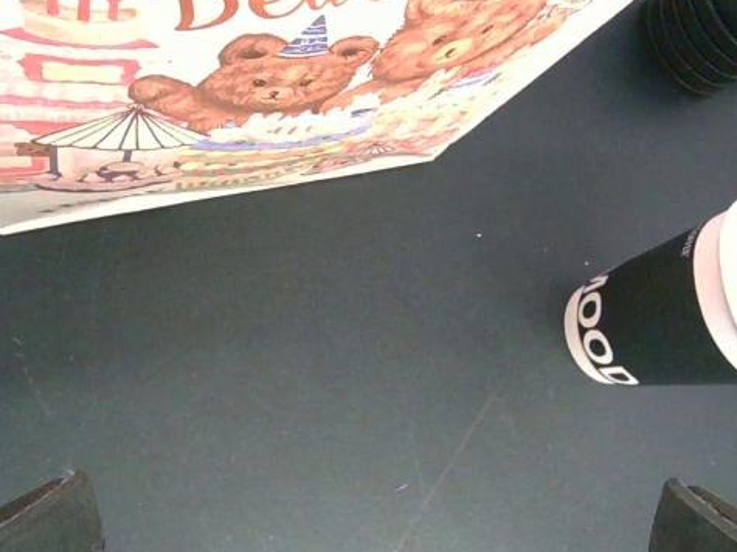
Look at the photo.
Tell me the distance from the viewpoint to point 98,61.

~13.9 centimeters

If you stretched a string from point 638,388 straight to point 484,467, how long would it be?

~12.2 centimeters

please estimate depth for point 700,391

~38.3 centimeters

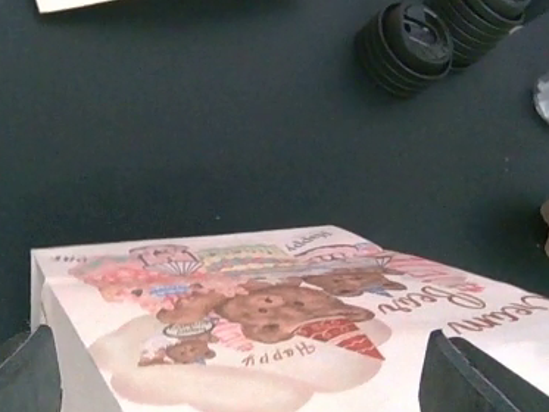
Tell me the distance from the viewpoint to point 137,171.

~42.3 centimeters

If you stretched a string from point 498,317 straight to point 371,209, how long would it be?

~28.4 centimeters

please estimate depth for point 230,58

~49.7 centimeters

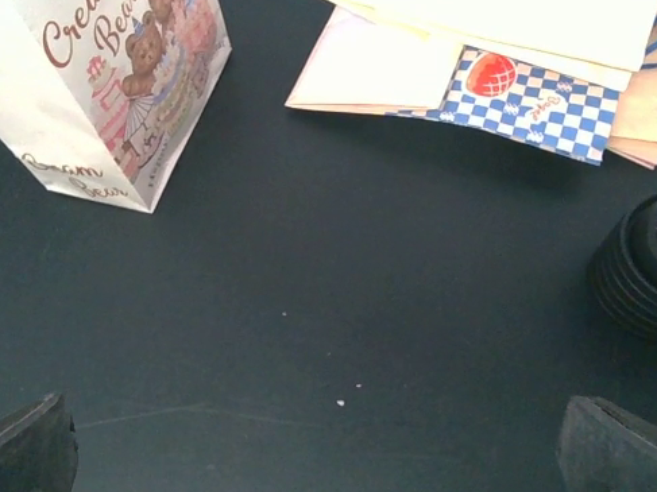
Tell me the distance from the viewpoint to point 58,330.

~41.4 centimeters

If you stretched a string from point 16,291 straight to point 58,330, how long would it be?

~5.9 centimeters

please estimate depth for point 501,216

~43.3 centimeters

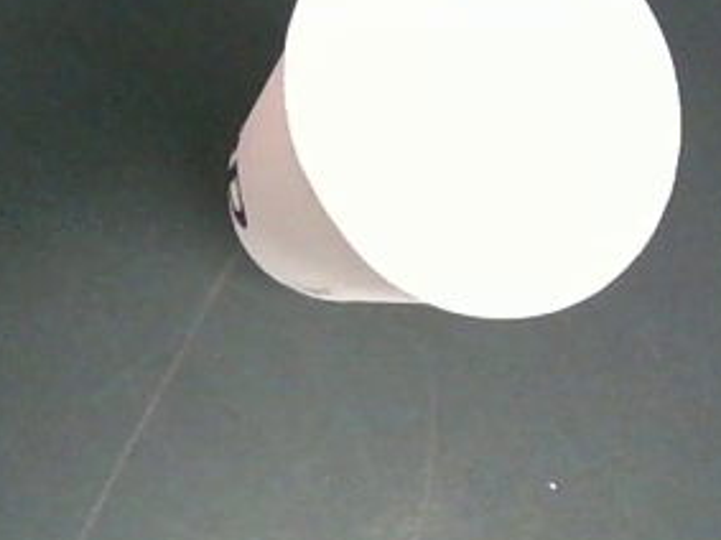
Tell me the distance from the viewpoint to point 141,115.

~28.8 centimeters

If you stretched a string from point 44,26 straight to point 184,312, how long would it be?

~9.0 centimeters

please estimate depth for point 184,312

~28.6 centimeters

